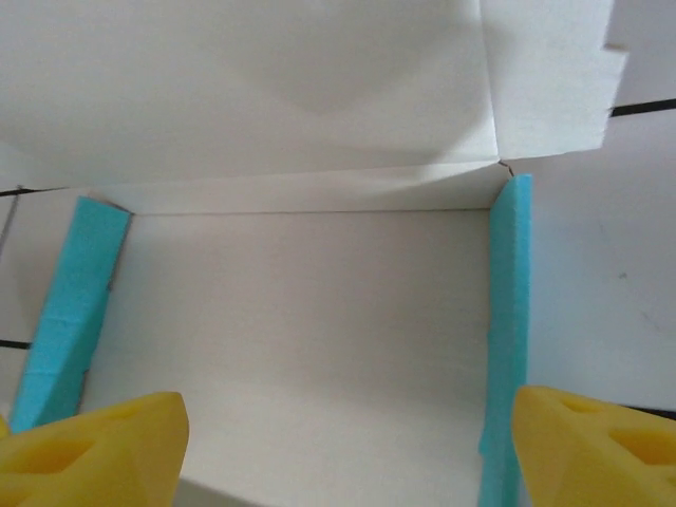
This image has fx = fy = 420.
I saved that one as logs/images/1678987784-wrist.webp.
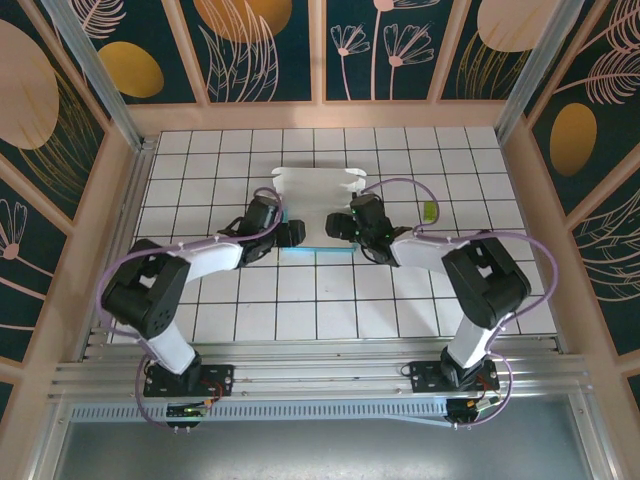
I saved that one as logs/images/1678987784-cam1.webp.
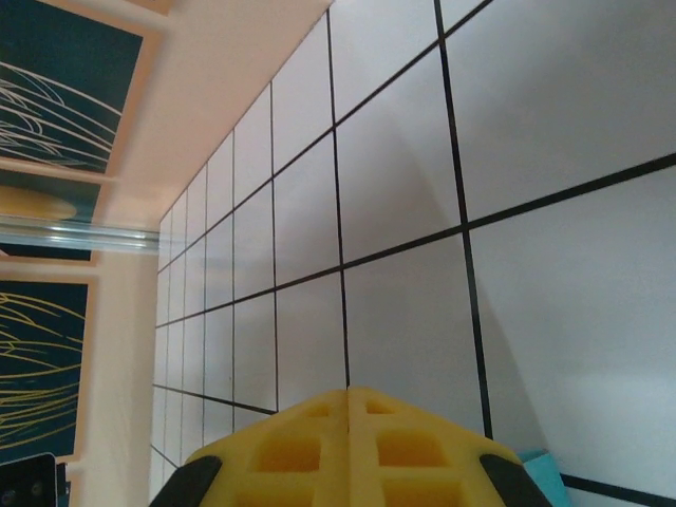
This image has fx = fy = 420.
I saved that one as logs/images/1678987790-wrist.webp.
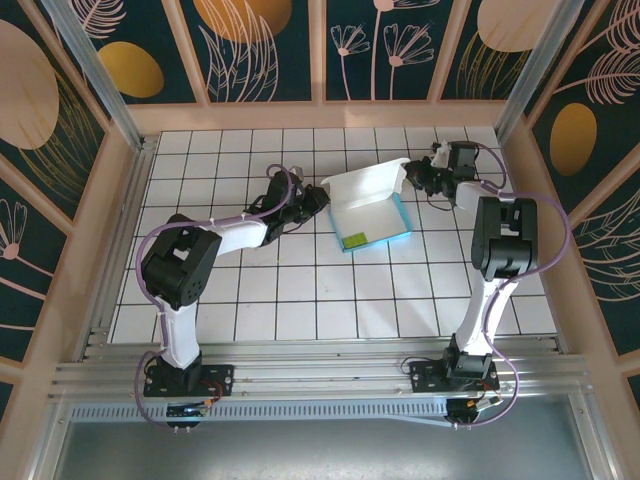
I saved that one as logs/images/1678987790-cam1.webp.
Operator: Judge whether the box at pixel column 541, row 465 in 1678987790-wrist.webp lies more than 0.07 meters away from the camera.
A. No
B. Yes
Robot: B
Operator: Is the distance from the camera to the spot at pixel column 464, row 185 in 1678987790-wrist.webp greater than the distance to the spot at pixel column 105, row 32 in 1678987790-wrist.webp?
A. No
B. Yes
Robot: A
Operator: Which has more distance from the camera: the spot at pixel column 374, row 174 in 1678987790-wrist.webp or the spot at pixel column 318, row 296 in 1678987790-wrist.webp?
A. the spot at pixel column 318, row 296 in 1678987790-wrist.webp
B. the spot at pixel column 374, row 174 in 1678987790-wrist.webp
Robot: A
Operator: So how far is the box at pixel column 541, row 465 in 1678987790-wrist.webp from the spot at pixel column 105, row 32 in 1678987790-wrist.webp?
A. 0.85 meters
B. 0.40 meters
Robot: B
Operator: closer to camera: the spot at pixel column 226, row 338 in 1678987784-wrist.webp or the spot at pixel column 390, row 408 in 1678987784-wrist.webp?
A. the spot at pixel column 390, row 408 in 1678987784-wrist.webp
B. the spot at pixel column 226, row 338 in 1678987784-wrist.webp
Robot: A
